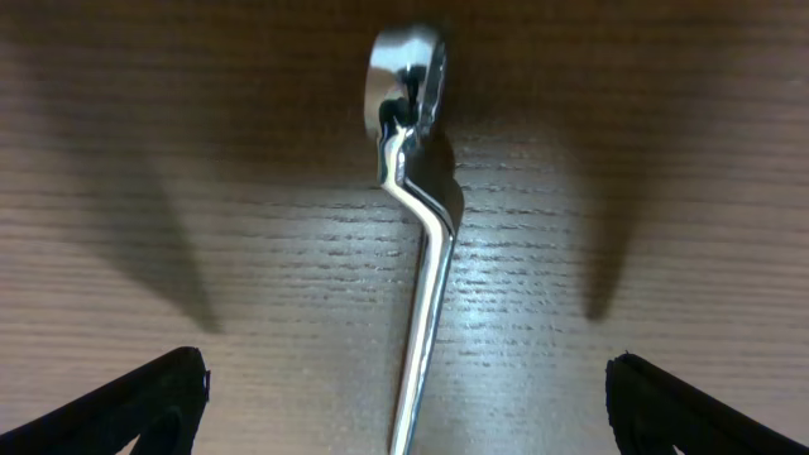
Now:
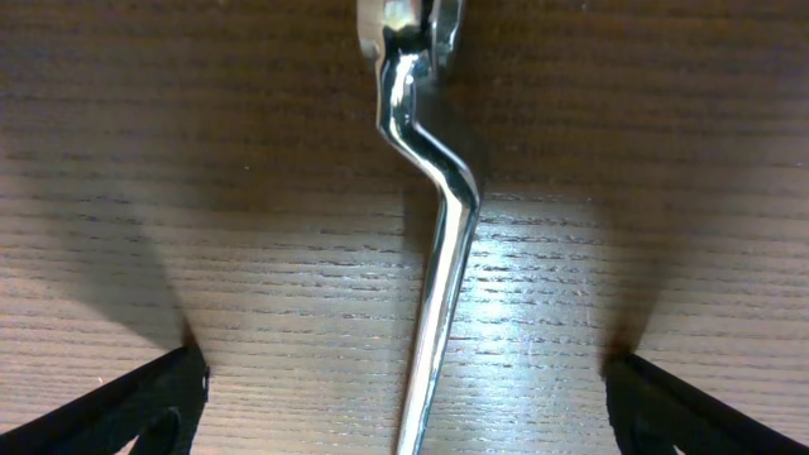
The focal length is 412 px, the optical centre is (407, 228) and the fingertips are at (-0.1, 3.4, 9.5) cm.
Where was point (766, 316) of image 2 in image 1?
[699, 321]
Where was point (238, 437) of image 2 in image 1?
[248, 432]
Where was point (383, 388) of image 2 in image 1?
[380, 386]
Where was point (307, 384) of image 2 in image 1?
[314, 383]
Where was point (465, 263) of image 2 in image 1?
[448, 279]
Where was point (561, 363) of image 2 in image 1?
[532, 362]
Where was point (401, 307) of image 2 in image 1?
[395, 315]
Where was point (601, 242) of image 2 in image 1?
[559, 260]
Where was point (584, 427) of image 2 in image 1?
[556, 419]
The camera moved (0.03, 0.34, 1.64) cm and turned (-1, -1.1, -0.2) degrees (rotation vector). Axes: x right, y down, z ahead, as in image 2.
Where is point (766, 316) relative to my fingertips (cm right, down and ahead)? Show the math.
Match in image 1: (699, 321)
Lens distortion: small
Without the rotation = (699, 321) rotated by (1, 1.1, 0.2) degrees = (710, 316)
Parallax in x = 710 - 766 = -56 px
Pixels from centre = 710 - 407 = 303 px
Depth = (focal length * move right - pixels from centre * move ahead) / parallax = (412 * 0.03 - 303 * 1.64) / (-56) = (12.36 - 496.92) / (-56) = -484.56 / (-56) = 8.7 cm
Right of the camera: about 7.7 cm
Down from the camera: about 1.9 cm
From the fingertips = (right, down, depth) - fingertips = (7.7, 1.9, 8.7) - (-0.1, 3.4, 9.5) = (7.8, -1.5, -0.8) cm
Between the fingers? no
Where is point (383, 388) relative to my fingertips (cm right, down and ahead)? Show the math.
Match in image 1: (380, 386)
Lens distortion: small
Without the rotation = (380, 386) rotated by (1, 1.1, 0.2) degrees = (388, 378)
Parallax in y = 378 - 388 = -10 px
Pixels from centre = 378 - 228 = 150 px
Depth = (focal length * move down - pixels from centre * move ahead) / parallax = (412 * 0.34 - 150 * 1.64) / (-10) = (140.08 - 246) / (-10) = -105.92 / (-10) = 10.6 cm
Right of the camera = (x - centre x) * depth / focal length = (383 - 407) * 10.6 / 412 = -0.6 cm
Down from the camera = (y - centre y) * depth / focal length = (388 - 228) * 10.6 / 412 = 4.1 cm
From the fingertips = (right, down, depth) - fingertips = (-0.6, 4.1, 10.6) - (-0.1, 3.4, 9.5) = (-0.5, 0.7, 1.1) cm
Between the fingers? maybe
